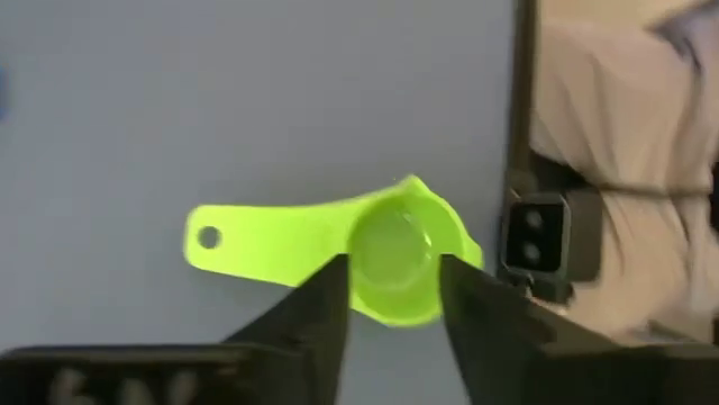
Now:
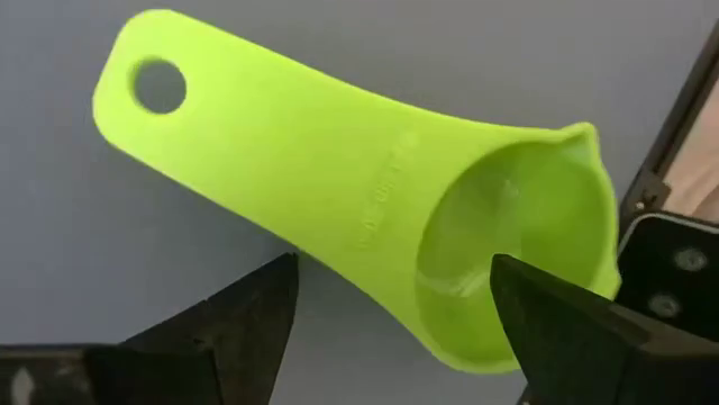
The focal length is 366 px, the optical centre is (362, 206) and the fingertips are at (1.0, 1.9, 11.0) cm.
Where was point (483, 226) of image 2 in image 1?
[402, 241]
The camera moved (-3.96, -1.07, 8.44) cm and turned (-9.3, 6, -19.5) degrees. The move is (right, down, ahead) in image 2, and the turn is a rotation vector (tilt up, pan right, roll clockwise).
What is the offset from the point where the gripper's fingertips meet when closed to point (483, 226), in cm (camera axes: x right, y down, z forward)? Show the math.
In image 1: (402, 241)
Lens distortion: small
Corrected for the turn = (402, 241) rotated by (9.3, -6, 19.5) degrees = (360, 187)
Shift in x = 360 - 483 = -123 px
Pixels from centre = 360 - 362 = -2 px
Depth = (focal length × move right - pixels from centre × move ahead) / shift = (366 × (-3.96) - (-2) × 8.44) / (-123) = (-1449.36 - (-16.88)) / (-123) = -1432.48 / (-123) = 11.6 cm
Right of the camera = (x - centre x) × depth / focal length = (483 - 362) × 11.6 / 366 = 3.8 cm
Down from the camera = (y - centre y) × depth / focal length = (226 - 206) × 11.6 / 366 = 0.6 cm
Offset = (right, down, depth) - fingertips = (3.8, 0.6, 11.6) - (1.0, 1.9, 11.0) = (2.8, -1.3, 0.6) cm
Would closing now pinch that exact spot? maybe
